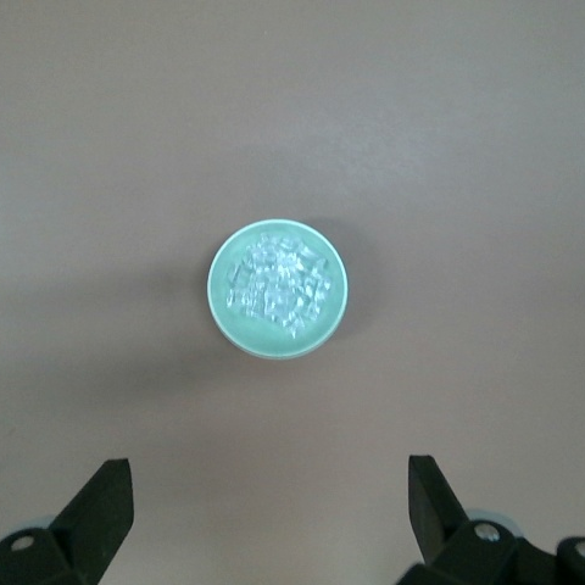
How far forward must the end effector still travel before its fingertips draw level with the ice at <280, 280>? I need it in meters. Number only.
0.319
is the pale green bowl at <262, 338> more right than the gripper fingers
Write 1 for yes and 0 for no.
0
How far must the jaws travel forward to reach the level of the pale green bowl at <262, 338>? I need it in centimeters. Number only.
31.7
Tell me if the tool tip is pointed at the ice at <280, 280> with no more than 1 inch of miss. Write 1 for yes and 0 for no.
0
